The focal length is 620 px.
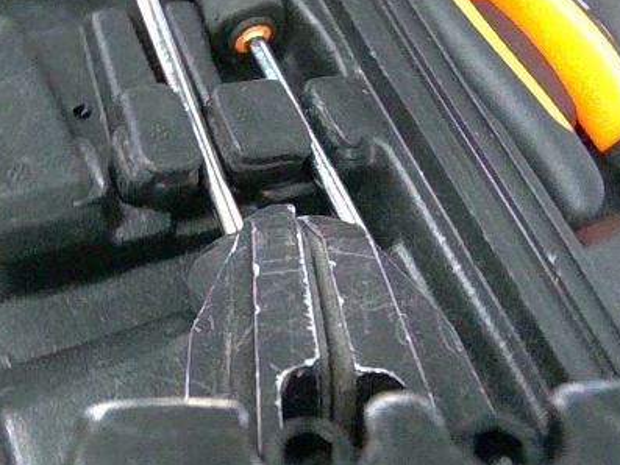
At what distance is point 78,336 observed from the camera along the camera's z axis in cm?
10.9

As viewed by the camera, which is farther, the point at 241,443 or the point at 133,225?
the point at 133,225

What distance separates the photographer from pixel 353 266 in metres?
0.079

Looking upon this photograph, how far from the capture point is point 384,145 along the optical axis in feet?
0.433

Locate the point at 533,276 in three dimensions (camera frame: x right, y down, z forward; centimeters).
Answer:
(4.4, 0.9, 12.6)

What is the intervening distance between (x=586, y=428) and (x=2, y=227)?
0.294ft

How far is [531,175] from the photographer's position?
13.6cm

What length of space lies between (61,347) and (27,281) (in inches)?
0.53

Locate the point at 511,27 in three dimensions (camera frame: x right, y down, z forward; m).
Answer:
(0.053, -0.054, 0.165)

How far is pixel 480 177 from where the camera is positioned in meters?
0.133

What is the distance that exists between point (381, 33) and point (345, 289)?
0.280 ft

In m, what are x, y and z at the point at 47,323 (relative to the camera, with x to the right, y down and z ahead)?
(-0.048, 0.017, 0.109)

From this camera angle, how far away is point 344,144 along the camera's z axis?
13.0cm

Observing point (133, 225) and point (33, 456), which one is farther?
point (133, 225)

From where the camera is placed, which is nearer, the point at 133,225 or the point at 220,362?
the point at 220,362

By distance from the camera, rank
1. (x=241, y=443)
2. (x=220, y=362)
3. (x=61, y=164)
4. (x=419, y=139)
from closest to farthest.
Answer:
(x=241, y=443)
(x=220, y=362)
(x=61, y=164)
(x=419, y=139)

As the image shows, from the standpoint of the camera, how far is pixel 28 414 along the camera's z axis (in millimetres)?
88

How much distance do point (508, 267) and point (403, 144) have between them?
0.033 m

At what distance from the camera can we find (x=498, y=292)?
0.406ft

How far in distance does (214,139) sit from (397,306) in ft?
0.208

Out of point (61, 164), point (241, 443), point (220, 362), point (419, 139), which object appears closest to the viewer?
point (241, 443)

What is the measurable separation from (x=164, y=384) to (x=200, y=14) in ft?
0.278

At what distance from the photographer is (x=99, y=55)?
125 millimetres
